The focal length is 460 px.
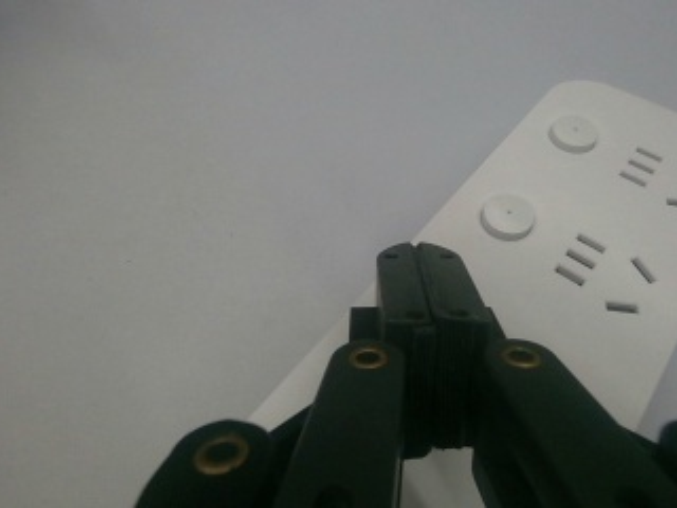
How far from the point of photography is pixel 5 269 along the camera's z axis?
6.52 inches

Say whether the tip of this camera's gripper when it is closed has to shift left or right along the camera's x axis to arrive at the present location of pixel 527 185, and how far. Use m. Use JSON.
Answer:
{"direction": "right", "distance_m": 0.041}

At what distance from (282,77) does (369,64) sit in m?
0.04

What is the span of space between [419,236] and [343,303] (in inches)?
1.56

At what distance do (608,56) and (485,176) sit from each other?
0.14 m

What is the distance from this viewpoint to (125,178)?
0.612ft

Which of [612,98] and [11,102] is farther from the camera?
[11,102]

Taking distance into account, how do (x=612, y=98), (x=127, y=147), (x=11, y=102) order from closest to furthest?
(x=612, y=98)
(x=127, y=147)
(x=11, y=102)

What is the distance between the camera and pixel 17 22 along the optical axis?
25.4 cm

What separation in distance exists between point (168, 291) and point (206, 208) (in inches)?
1.41

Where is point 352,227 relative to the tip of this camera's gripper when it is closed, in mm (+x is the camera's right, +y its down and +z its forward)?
(-10, -16, 55)

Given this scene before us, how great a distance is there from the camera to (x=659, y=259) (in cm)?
11.6

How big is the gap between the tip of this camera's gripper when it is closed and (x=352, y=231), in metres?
0.06

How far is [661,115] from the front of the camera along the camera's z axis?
144mm

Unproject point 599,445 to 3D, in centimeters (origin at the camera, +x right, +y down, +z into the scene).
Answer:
(3.0, 2.2, 5.0)

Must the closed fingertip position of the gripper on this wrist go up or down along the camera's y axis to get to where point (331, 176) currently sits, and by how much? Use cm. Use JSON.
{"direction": "up", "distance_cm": 3.7}

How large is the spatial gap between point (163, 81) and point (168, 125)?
32 millimetres

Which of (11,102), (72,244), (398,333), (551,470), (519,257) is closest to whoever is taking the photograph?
(551,470)

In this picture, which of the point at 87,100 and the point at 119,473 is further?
the point at 87,100

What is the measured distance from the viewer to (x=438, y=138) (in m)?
0.19

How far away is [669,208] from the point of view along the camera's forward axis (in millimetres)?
124

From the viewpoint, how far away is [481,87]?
206 mm

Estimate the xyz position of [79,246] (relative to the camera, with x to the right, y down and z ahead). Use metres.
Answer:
(-0.093, -0.003, 0.170)

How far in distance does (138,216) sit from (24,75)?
0.386 feet

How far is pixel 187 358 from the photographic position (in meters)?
0.14

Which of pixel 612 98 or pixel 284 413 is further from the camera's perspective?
pixel 612 98

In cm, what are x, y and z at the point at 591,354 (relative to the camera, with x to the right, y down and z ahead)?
(5.8, 2.3, 10.3)
